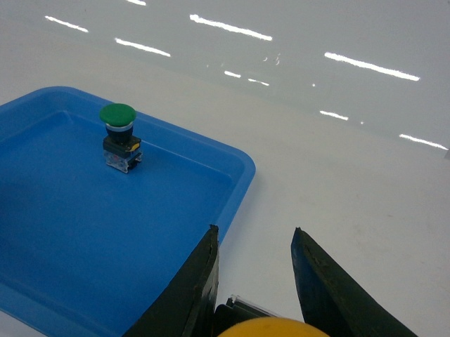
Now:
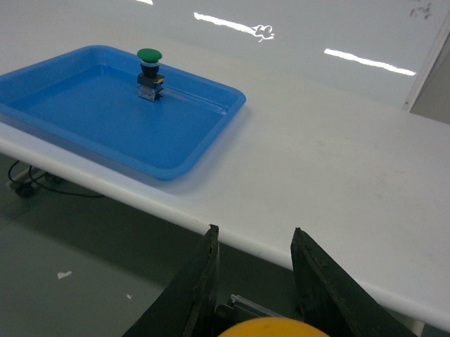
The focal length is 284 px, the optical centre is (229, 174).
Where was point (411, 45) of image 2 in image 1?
out of view
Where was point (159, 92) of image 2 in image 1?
[136, 158]
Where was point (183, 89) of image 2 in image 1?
[169, 148]
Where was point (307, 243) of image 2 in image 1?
on the gripper
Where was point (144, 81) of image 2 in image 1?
[112, 148]
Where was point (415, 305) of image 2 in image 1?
out of view
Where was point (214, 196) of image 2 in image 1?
out of view
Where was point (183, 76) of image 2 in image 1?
[170, 132]
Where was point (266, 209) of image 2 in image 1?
out of view
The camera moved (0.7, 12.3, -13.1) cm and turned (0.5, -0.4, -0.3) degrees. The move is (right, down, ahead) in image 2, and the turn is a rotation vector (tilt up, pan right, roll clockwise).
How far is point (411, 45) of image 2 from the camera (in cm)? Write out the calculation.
Same point in image 1: out of view, so can't triangulate
Estimated depth ≈ 60.1 cm
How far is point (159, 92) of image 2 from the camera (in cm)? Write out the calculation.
Same point in image 1: (136, 158)
Lens distortion: small
Without the rotation = (136, 158) rotated by (-0.5, 0.4, 0.3) degrees = (138, 160)
Shift in y = 160 - 92 = 68 px
Pixels from centre = 160 - 174 = -14 px
Depth = (focal length · move down - pixels from centre · move ahead) / shift = (284 · 12.3 - (-14) · (-13.1)) / 68 = (3493.2 - 183.4) / 68 = 3309.8 / 68 = 48.7 cm
